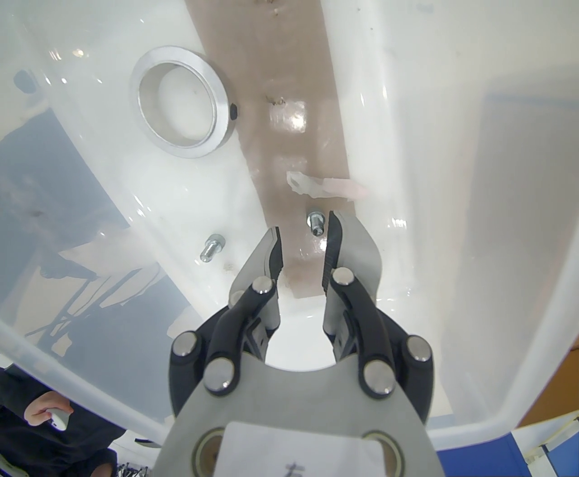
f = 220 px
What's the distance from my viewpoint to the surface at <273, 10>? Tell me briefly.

The camera sees the surface at <273, 10> at a depth of 9.1 centimetres.

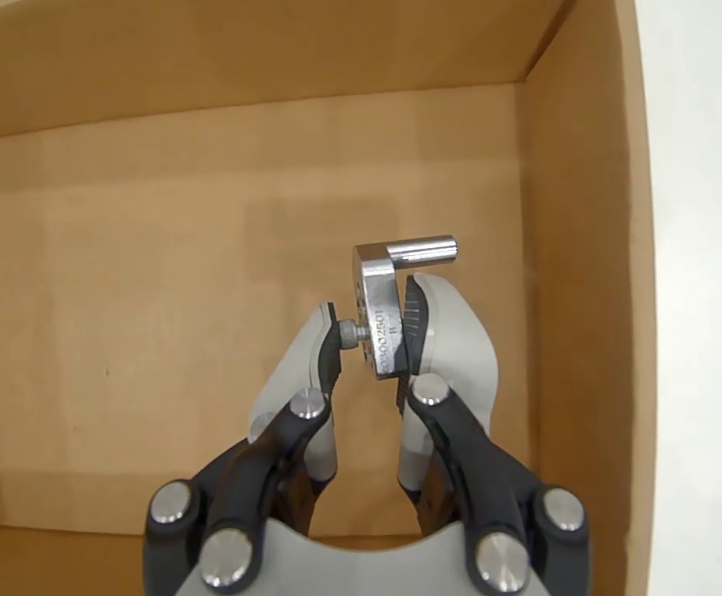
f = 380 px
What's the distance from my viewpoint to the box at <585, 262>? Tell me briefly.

The camera sees the box at <585, 262> at a depth of 12.6 centimetres.

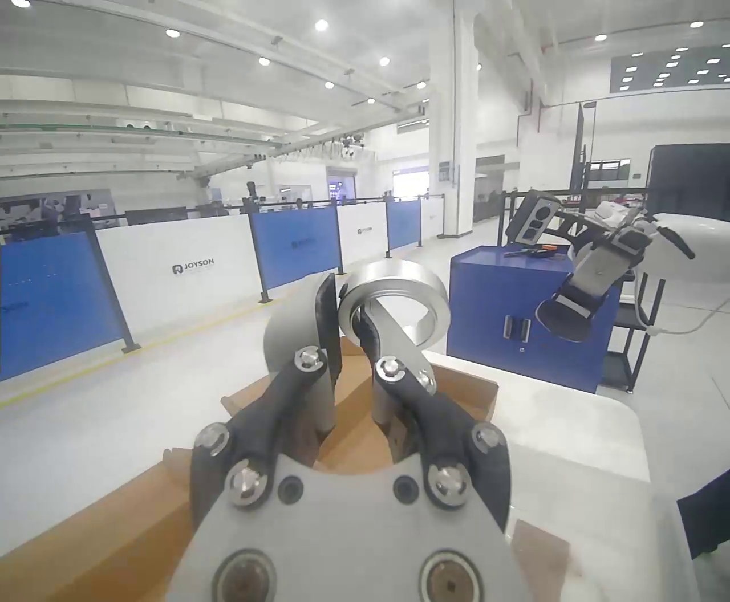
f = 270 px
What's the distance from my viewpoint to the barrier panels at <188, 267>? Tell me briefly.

The camera sees the barrier panels at <188, 267> at a depth of 284.9 centimetres.

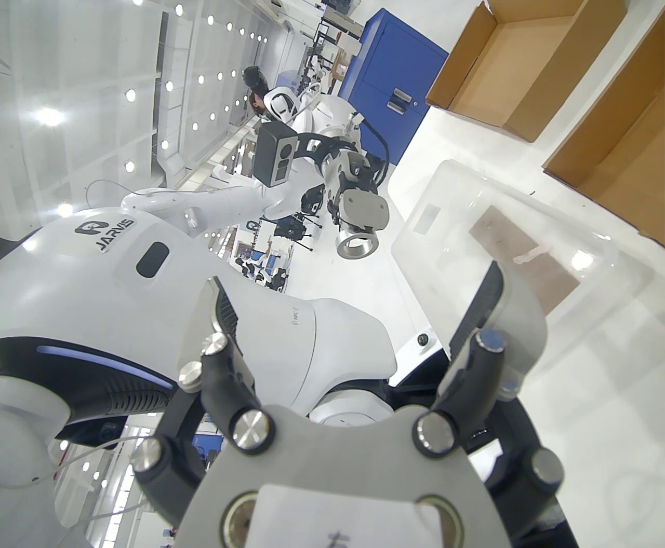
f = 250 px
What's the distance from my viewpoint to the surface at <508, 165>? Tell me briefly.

The camera sees the surface at <508, 165> at a depth of 40.7 centimetres.

